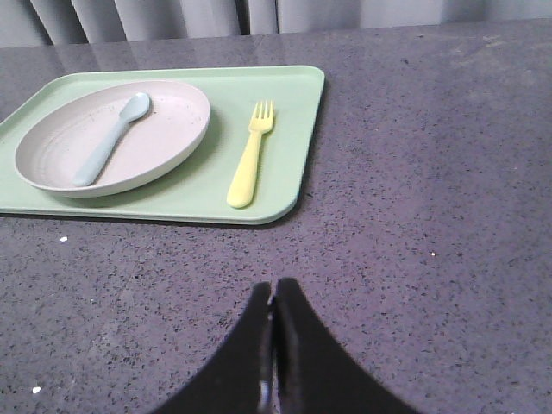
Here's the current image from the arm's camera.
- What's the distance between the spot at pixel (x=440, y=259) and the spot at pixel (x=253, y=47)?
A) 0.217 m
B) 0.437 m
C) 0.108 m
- B) 0.437 m
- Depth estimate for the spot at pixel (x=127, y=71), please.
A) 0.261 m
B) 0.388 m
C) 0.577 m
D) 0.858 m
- C) 0.577 m
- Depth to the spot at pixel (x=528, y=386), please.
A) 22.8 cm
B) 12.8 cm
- A) 22.8 cm
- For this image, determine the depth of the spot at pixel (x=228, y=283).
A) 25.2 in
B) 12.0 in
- B) 12.0 in
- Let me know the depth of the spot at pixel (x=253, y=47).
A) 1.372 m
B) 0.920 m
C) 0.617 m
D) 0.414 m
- C) 0.617 m
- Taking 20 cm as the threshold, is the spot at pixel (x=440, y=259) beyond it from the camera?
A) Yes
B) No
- A) Yes
